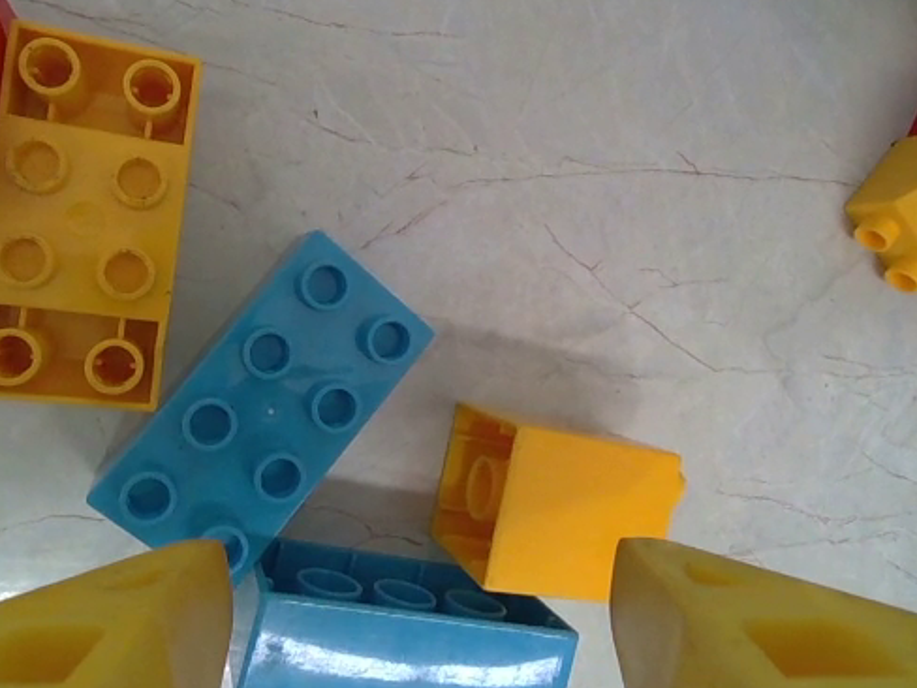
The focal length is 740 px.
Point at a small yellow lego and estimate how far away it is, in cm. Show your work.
Position in the image: (566, 506)
Opposite edges: (537, 595), (573, 434)
Span in pixels = √((573 - 537)² + (595 - 434)²) = 165 px
Physical span ≈ 3.1 cm
Distance from the camera = focal length × physical span / span in pixels = 740 × 3.1 / 165 = 13.9 cm
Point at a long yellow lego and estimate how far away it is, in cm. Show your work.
Position in the image: (77, 215)
Opposite edges: (58, 402), (106, 40)
Span in pixels = √((106 - 58)² + (402 - 40)²) = 365 px
Physical span ≈ 6.3 cm
Distance from the camera = focal length × physical span / span in pixels = 740 × 6.3 / 365 = 12.8 cm
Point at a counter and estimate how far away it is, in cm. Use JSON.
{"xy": [613, 74], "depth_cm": 17.9}
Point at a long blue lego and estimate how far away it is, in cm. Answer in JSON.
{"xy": [265, 403], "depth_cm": 13.5}
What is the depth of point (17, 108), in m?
0.125
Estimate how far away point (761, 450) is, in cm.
19.5
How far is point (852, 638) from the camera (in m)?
0.068
